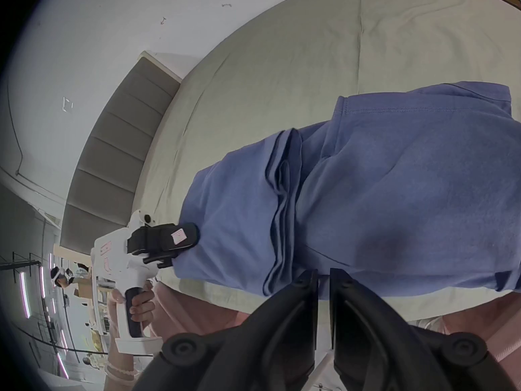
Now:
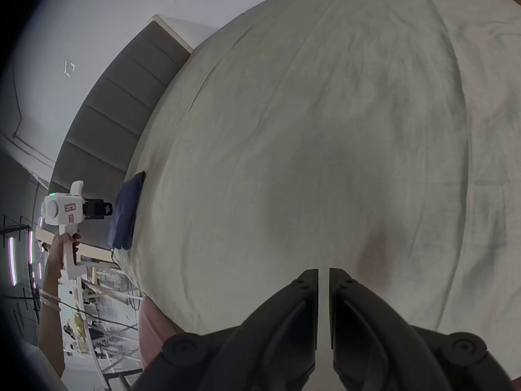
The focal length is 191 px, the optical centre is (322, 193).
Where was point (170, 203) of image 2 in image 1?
[176, 201]
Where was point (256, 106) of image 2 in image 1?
[230, 121]
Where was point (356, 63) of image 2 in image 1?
[292, 76]
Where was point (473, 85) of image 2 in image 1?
[372, 68]
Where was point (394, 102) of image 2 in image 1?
[311, 97]
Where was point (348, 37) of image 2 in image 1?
[290, 56]
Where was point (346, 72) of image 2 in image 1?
[285, 85]
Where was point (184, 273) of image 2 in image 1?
hidden
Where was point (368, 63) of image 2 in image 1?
[299, 74]
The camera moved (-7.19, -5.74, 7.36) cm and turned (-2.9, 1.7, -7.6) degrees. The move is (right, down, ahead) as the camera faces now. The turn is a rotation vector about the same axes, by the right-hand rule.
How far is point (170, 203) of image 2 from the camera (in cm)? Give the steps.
Same point in image 1: (176, 201)
Lens distortion: too large to triangulate
Depth by eye ≈ 24.5 cm
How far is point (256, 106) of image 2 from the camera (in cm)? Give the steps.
Same point in image 1: (230, 121)
Lens distortion: too large to triangulate
Depth by eye ≈ 23.1 cm
